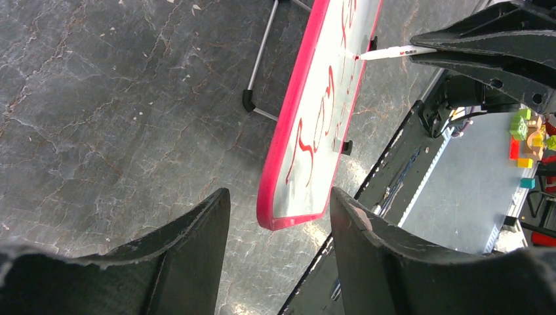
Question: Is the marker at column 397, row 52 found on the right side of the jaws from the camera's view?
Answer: yes

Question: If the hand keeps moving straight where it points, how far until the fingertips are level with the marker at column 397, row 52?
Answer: 0.167 metres

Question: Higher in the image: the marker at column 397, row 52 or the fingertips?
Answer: the marker at column 397, row 52

